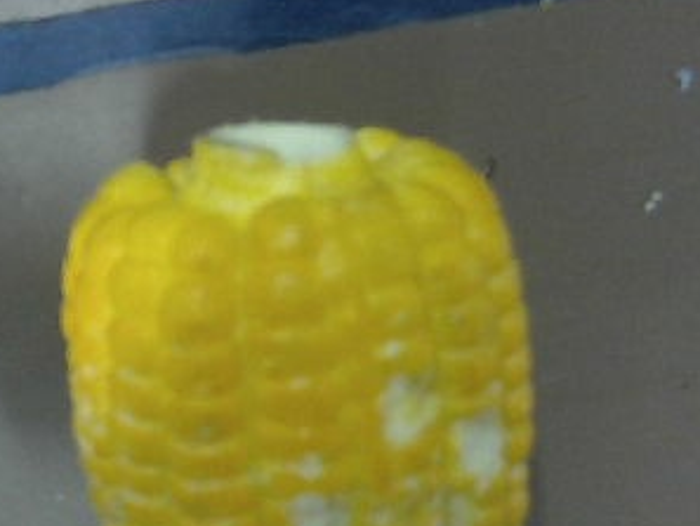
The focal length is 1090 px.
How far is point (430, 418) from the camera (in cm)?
10.8
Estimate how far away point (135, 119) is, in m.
0.166
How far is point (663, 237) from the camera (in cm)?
17.4
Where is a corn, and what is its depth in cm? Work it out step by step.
Position in the image: (295, 326)
Edges: (76, 426), (531, 426)
Apparent size = 531 − 76 = 455 px
Real size ≈ 4.8 cm
Depth = focal length × real size ÷ apparent size = 1090 × 4.8 ÷ 455 = 11.5 cm
